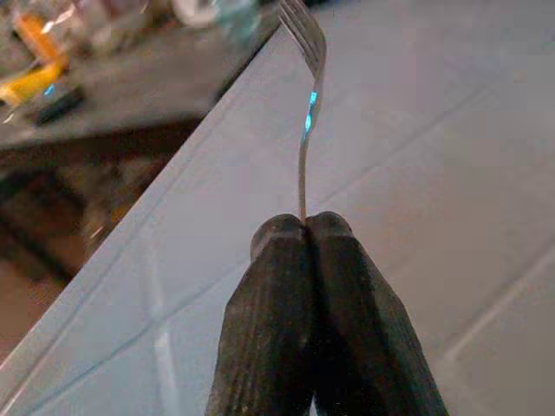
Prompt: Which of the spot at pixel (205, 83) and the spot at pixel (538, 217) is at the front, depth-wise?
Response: spot at pixel (538, 217)

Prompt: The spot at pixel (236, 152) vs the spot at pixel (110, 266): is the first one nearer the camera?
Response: No.

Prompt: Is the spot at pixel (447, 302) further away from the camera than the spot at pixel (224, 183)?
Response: No.

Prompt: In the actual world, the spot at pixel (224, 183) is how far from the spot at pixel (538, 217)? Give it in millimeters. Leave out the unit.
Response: 202

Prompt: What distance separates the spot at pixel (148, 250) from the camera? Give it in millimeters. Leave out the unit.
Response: 241

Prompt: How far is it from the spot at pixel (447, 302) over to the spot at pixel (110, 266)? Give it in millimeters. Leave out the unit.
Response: 208

